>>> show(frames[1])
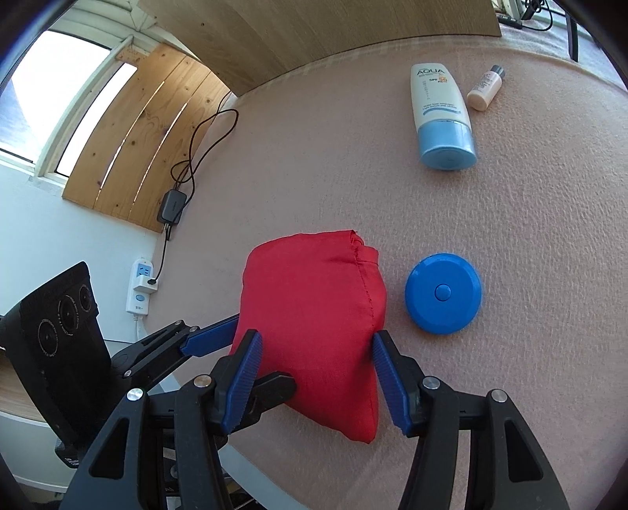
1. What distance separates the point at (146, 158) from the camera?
41.0 cm.
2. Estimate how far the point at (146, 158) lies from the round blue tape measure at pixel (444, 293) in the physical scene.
61.1 cm.
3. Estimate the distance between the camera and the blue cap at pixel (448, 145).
12.7 cm.
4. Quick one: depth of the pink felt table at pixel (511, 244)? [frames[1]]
11.4 cm.
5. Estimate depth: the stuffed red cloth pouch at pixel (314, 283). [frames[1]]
12.9 cm.
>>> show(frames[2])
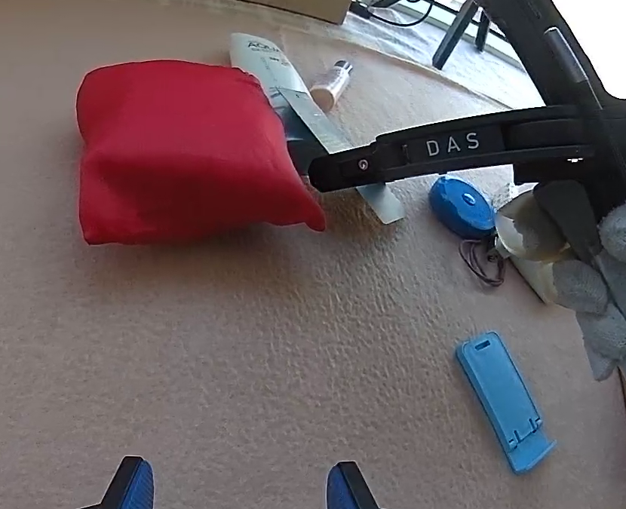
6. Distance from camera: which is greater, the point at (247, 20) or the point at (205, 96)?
The point at (247, 20).
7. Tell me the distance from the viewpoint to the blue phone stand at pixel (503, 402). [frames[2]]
23.1 cm.
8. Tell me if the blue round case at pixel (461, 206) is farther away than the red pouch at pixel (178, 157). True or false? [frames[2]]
True.
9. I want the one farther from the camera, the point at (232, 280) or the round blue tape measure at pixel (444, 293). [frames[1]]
The point at (232, 280).
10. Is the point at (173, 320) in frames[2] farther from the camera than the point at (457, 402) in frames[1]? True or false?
True.
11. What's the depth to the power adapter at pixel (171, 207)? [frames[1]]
41.1 cm.
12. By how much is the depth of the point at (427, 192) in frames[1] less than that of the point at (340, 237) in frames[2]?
10.3 cm.
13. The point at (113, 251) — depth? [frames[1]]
40.3 cm.
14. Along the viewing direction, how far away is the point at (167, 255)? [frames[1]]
40.9 cm.
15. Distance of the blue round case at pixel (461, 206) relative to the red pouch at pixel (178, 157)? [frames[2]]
19.4 cm.
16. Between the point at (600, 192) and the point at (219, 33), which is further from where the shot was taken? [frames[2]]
The point at (219, 33).
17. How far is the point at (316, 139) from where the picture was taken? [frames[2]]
25.6 cm.
